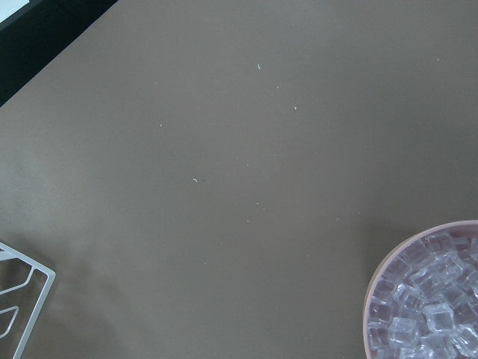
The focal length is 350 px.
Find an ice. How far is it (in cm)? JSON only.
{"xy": [438, 314], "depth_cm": 34.3}
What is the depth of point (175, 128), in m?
0.451
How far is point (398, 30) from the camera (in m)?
0.420
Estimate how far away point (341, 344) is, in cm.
40.6
